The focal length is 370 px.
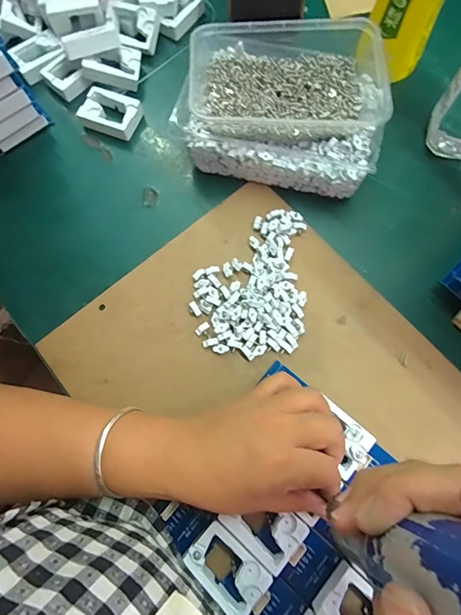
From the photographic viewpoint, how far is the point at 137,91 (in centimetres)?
40.5

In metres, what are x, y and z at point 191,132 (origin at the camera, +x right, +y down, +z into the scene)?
(-0.035, -0.160, 0.334)

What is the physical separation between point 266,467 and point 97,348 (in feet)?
0.590

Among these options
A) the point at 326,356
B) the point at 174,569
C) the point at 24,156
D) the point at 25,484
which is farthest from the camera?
the point at 24,156

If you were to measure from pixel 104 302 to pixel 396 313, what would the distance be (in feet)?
0.871

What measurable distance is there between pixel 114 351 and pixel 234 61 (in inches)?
11.40

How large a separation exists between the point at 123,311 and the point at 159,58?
302 mm

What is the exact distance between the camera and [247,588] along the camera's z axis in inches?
10.07

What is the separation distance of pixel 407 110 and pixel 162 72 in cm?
27.2

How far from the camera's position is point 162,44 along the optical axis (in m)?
0.418

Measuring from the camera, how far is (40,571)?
0.172 meters

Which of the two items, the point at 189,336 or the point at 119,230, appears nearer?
the point at 189,336

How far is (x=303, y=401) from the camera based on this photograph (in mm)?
257

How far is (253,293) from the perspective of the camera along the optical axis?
1.057 feet

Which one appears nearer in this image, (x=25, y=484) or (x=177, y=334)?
(x=25, y=484)

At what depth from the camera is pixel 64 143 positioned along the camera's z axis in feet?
1.259

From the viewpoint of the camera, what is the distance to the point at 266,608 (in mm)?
263

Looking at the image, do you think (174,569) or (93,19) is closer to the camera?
(174,569)

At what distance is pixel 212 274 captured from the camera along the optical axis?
13.12 inches

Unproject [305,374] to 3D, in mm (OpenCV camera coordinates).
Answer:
(63, 57, 311)

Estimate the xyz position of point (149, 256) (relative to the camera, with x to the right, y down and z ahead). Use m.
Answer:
(-0.077, -0.048, 0.347)

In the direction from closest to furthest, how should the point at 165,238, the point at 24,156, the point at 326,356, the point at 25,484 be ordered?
the point at 25,484
the point at 326,356
the point at 165,238
the point at 24,156

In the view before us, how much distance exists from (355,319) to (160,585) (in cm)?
24.1
